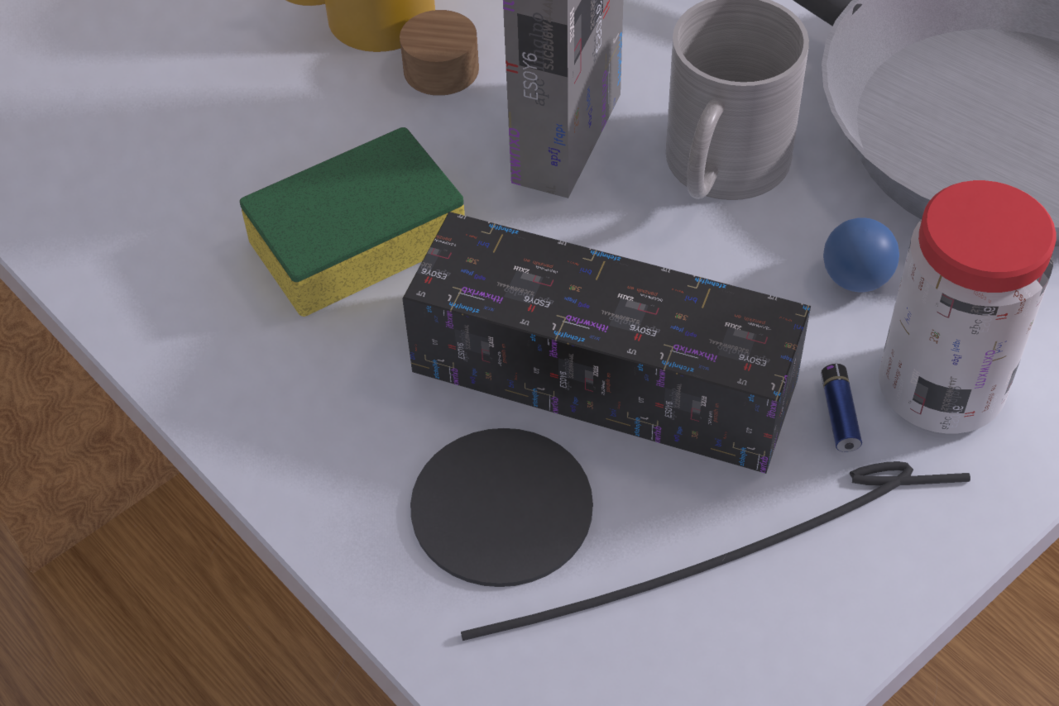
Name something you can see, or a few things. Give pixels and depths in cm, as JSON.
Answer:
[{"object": "cylinder", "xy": [439, 52], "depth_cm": 103.6}, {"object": "jar", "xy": [966, 305], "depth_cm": 79.3}]

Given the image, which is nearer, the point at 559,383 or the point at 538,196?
the point at 559,383

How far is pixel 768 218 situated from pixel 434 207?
0.666ft

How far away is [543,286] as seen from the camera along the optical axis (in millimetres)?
866

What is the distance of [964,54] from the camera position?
106.0cm

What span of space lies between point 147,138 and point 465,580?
0.386 metres

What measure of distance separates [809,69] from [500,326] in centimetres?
33.5

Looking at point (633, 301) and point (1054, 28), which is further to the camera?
point (1054, 28)

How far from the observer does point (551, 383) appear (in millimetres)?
876

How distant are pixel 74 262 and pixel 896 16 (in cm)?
54.3

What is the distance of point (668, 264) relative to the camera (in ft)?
3.154

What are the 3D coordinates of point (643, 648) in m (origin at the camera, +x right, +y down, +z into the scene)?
(0.057, 0.147, 0.809)

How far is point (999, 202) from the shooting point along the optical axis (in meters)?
0.804

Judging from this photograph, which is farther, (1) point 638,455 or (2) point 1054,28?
(2) point 1054,28

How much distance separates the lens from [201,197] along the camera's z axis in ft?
3.291

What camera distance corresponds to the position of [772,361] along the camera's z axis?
0.832 m

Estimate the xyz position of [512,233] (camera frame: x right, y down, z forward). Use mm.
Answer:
(-9, -65, 890)

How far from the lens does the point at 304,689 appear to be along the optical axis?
1696mm
